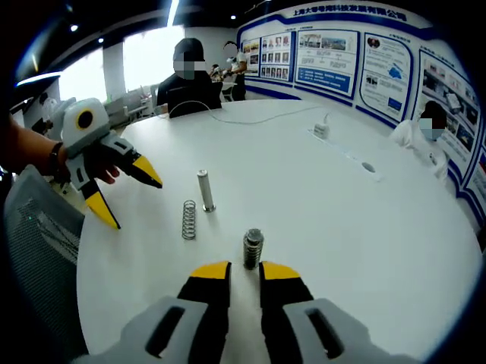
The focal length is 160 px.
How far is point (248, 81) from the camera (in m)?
3.61
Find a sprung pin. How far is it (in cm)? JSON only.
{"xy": [253, 248], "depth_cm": 11.6}
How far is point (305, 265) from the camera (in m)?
0.15
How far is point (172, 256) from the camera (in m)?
0.15
